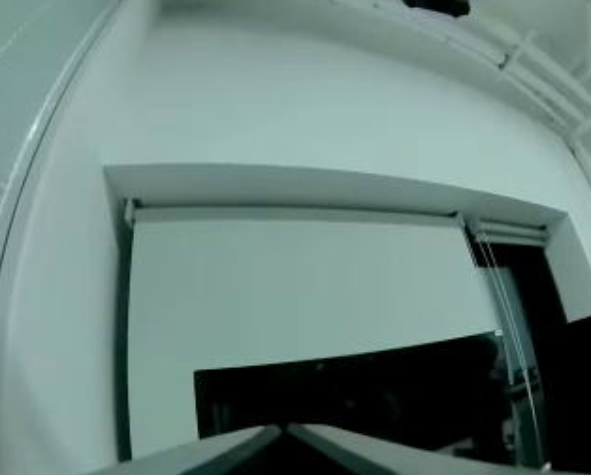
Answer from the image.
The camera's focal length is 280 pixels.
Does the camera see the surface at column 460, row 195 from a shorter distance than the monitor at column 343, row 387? No.
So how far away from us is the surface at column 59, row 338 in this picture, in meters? 0.392
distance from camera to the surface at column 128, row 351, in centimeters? 59.9
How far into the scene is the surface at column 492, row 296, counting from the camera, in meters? 1.429
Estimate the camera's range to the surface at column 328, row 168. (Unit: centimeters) 86.2
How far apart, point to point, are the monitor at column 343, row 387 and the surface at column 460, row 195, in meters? 0.975
